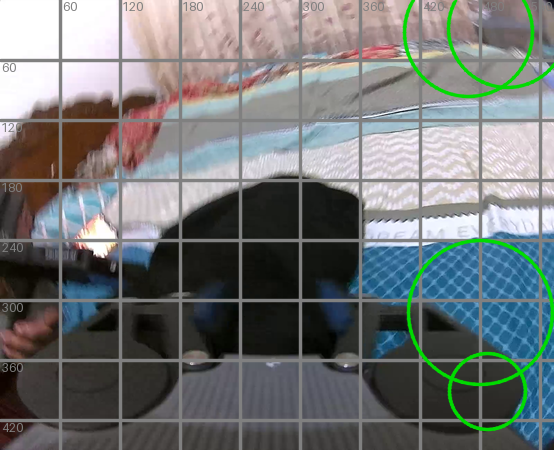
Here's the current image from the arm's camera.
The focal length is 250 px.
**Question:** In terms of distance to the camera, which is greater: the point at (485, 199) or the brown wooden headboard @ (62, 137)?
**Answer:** the brown wooden headboard @ (62, 137)

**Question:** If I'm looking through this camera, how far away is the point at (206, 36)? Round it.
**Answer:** 128cm

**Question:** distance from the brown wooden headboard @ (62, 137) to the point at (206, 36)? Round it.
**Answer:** 105cm

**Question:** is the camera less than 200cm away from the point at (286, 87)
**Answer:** yes

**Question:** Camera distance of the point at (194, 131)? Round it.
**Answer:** 95cm

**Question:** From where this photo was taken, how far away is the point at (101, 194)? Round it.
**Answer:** 84cm

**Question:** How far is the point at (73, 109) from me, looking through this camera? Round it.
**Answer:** 100cm

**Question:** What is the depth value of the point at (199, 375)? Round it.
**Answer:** 5cm

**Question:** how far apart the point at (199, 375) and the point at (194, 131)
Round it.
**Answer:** 102cm

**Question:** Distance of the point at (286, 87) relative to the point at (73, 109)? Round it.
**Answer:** 115cm

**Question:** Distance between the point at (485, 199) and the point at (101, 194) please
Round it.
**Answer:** 111cm

